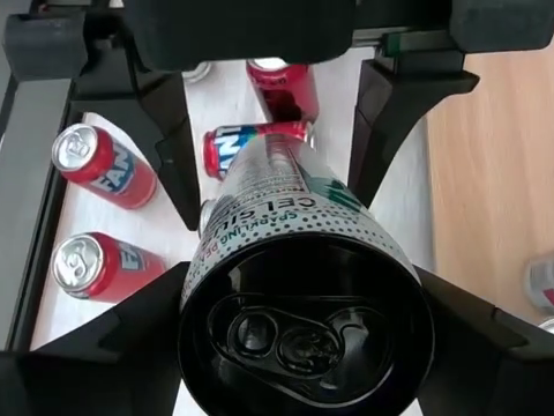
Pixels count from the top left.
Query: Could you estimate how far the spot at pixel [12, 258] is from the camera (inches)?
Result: About 58.9in.
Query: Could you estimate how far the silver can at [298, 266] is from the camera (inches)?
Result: About 3.1in.
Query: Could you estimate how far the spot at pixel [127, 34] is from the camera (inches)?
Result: About 4.8in.
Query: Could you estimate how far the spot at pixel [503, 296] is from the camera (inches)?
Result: About 13.0in.
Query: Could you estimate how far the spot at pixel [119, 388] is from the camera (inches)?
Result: About 2.3in.
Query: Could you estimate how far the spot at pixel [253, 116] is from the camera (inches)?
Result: About 19.0in.
